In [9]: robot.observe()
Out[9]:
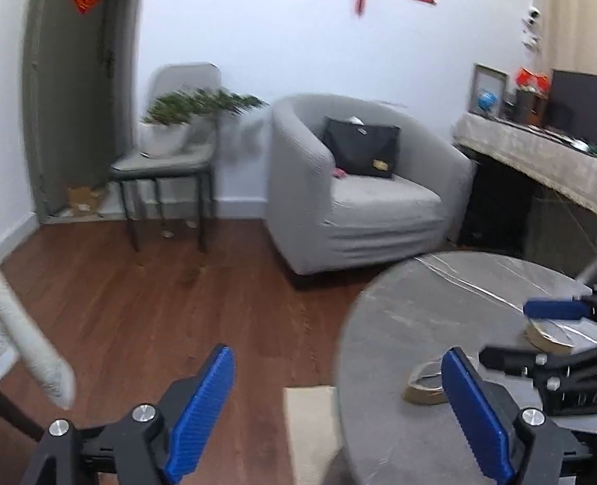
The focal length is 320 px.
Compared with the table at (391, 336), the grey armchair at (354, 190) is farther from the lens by 32.3 in.
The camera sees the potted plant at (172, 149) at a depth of 47.8 in.
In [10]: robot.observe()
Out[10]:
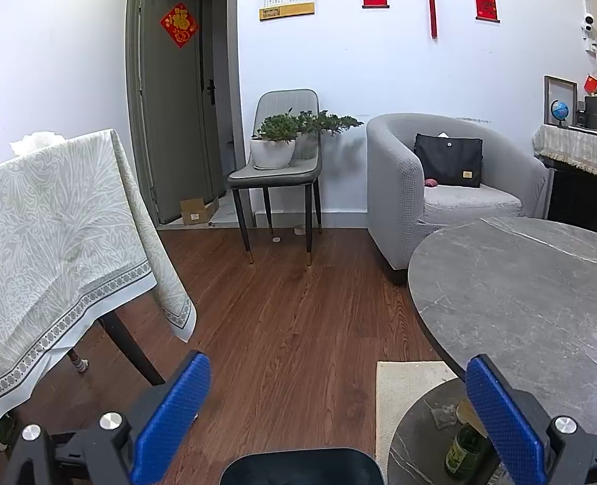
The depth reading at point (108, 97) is 66.9 in.
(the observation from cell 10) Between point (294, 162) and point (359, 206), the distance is 19.0 in.
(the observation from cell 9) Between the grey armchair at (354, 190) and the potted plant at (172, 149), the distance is 29.8 in.
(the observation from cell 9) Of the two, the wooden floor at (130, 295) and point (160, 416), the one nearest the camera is point (160, 416).
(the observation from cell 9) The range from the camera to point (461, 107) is 58.6 in.
